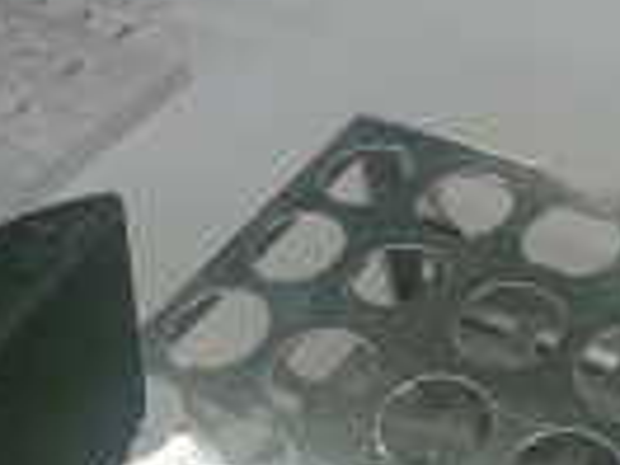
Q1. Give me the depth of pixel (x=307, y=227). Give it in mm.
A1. Estimated at 216 mm.

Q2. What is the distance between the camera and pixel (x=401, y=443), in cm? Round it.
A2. I'd estimate 16 cm.

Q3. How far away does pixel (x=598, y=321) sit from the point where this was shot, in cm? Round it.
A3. 17 cm from the camera.

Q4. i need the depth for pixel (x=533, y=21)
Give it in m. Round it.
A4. 0.37 m, roughly.

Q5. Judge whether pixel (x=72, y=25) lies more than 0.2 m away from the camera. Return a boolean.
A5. true

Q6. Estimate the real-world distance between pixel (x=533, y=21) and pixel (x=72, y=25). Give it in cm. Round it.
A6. About 16 cm.

